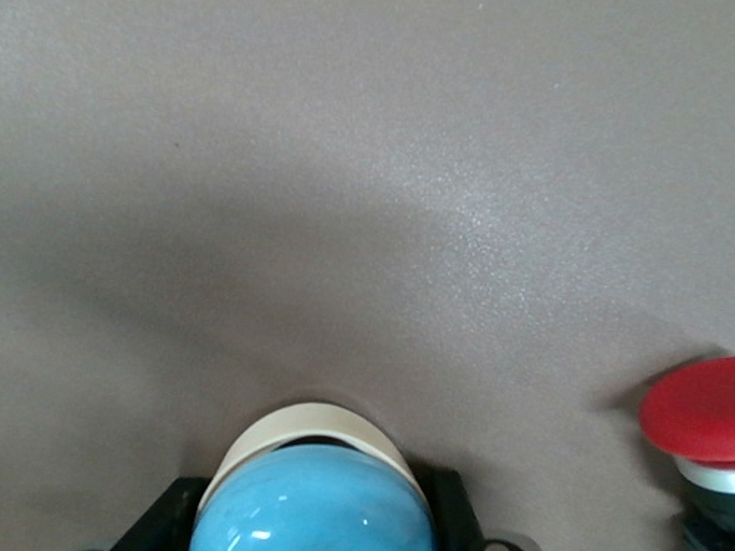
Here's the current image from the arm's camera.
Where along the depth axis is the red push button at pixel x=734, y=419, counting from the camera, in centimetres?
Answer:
The depth is 12.3 cm.
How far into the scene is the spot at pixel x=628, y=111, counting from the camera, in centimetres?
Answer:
Roughly 14.4 cm.
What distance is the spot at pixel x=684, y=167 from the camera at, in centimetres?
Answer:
Roughly 14.6 cm from the viewpoint.
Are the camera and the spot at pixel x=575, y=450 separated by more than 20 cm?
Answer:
no
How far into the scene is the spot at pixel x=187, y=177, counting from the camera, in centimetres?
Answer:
14.0 cm from the camera.
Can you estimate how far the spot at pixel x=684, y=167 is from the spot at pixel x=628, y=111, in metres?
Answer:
The distance is about 0.020 m.
